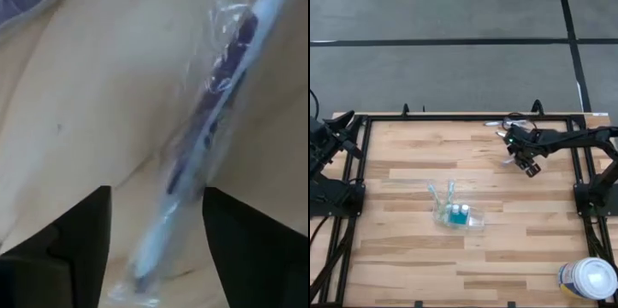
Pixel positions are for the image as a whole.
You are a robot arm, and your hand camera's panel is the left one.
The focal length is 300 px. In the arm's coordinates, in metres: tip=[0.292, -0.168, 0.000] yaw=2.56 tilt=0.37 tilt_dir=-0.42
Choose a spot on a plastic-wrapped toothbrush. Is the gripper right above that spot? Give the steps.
Plastic-wrapped toothbrush: pixel (203, 137)
Spot straight below the gripper: (166, 183)
Error right in the picture ~ 0.012 m
Error up in the picture ~ 0.022 m
Picture right, in the arm's axes = (cos(yaw), sin(yaw)) = (cos(2.56), sin(2.56)) = (-0.836, 0.549)
Picture up, in the arm's axes = (-sin(yaw), cos(yaw)) = (-0.549, -0.836)
Move = error right * picture right + error up * picture up = 0.012 * (-0.836, 0.549) + 0.022 * (-0.549, -0.836) = (-0.022, -0.012) m
Goal = tip + move = (0.292, -0.168) + (-0.022, -0.012) = (0.270, -0.180) m
Length of the move = sqrt((-0.022)**2 + (-0.012)**2) = 0.025 m
Lined up (within 0.02 m)? 0.025 >= 0.02, so no
